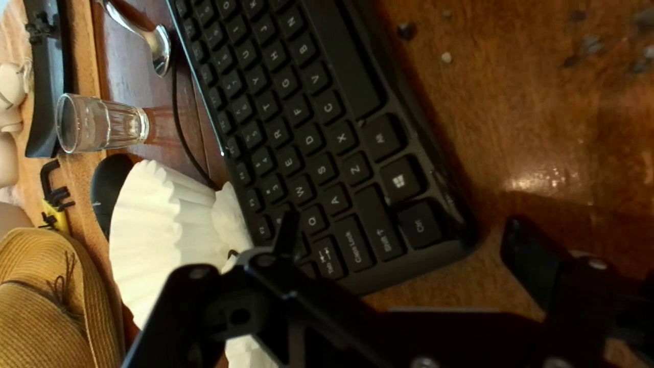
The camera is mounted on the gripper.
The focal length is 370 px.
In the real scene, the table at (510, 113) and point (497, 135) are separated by one centimetre, point to point.
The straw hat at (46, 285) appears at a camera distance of forty-five centimetres.
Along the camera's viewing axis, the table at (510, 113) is seventeen centimetres out.
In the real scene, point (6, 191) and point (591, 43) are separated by eighty-four centimetres, point to point.
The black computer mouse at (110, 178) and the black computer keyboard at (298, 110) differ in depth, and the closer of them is the black computer keyboard.
